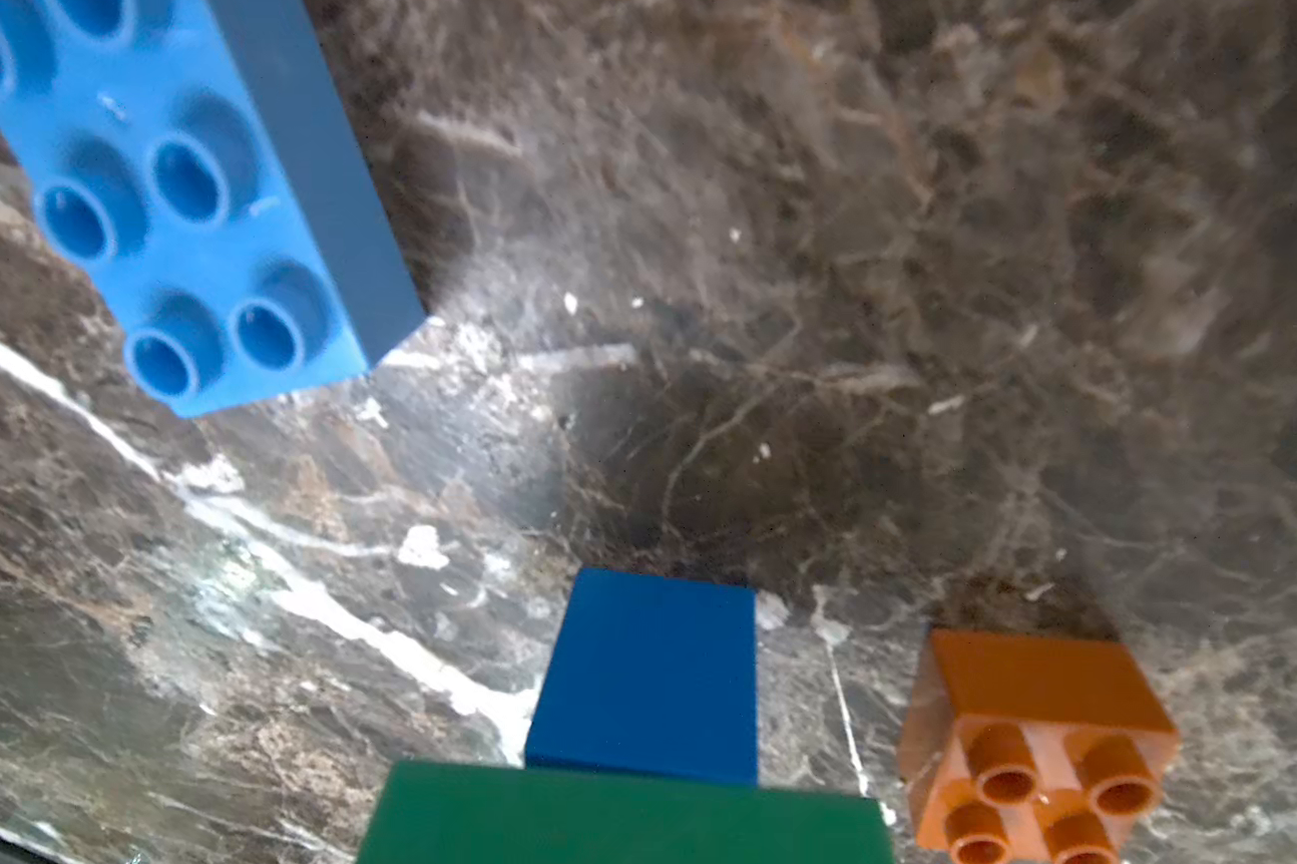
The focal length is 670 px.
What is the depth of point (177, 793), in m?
0.183
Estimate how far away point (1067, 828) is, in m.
0.108
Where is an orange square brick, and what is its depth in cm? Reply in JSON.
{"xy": [1042, 739], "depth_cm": 10.2}
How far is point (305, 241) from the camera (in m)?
0.077
